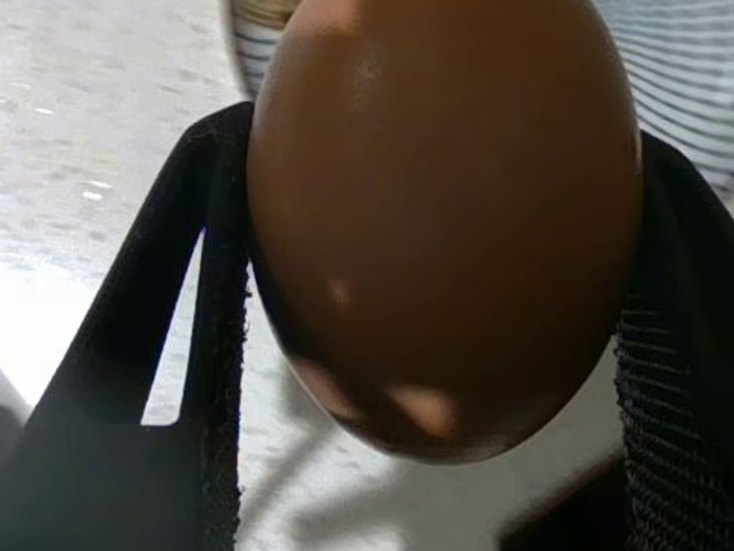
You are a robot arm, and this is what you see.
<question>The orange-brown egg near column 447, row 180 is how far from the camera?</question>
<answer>8.8 centimeters, roughly.</answer>
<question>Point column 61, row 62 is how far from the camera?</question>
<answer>30.3 centimeters, roughly.</answer>
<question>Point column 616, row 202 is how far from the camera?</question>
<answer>9.5 centimeters, roughly.</answer>
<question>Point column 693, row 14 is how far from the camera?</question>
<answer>32.1 centimeters, roughly.</answer>
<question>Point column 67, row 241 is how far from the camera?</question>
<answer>30.5 centimeters, roughly.</answer>
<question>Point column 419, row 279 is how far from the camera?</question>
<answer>9.0 centimeters, roughly.</answer>
